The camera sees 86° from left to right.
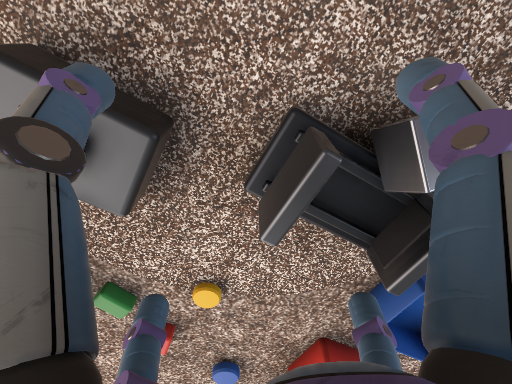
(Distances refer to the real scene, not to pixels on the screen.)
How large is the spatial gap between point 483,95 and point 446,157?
28 millimetres

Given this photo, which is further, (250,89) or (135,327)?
(250,89)

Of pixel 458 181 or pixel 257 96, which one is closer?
pixel 458 181

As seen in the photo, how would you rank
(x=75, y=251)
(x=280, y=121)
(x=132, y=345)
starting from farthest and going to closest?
(x=280, y=121) → (x=132, y=345) → (x=75, y=251)

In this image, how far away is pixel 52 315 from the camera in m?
0.050

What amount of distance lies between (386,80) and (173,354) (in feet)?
1.692

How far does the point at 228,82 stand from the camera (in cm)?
26.2

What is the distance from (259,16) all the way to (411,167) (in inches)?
7.19

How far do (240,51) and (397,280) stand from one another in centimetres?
25.9

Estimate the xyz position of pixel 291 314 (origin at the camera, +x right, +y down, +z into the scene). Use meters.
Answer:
(0.055, 0.190, 0.425)

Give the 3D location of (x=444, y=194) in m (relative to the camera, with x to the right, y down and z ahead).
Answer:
(0.048, 0.001, 0.069)

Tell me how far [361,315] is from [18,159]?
0.657 feet

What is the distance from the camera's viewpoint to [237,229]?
34.6 centimetres

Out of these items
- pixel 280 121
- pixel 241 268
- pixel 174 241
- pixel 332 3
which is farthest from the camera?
pixel 241 268

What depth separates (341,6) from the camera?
0.233 m

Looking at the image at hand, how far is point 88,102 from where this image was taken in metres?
0.104

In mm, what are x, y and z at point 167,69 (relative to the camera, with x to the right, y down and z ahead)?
(-83, -114, 256)

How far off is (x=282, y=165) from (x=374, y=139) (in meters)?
0.091

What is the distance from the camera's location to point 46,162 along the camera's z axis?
7.1 cm

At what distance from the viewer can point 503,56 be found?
0.253 meters

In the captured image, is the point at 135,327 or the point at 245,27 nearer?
the point at 135,327

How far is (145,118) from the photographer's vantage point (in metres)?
0.236

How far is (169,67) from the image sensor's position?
0.838 feet
